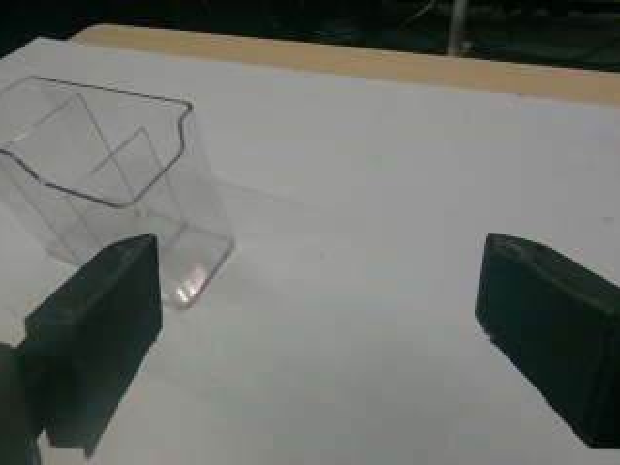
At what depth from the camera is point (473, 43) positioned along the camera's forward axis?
5.573 feet

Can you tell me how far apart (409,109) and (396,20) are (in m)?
1.666

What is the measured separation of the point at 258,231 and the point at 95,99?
0.123 m

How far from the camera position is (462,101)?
1.153 feet

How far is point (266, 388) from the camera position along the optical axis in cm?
20.7

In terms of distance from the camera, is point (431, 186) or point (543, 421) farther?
point (431, 186)

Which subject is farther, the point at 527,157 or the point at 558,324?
the point at 527,157

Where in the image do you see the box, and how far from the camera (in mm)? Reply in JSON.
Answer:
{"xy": [93, 183], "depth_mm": 206}

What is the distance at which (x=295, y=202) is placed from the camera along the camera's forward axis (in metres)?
0.291

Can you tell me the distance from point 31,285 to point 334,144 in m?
0.236

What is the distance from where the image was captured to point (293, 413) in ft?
0.650

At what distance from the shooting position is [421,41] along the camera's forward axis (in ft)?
5.566

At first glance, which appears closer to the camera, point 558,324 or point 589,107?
point 558,324

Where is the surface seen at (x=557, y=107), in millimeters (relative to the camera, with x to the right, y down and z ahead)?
(188, -96, 335)

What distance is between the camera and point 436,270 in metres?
0.245

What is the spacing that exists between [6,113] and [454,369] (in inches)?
10.97

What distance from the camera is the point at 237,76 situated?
42.2 cm

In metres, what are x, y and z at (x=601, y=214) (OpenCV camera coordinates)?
(0.173, -0.011, 0.263)
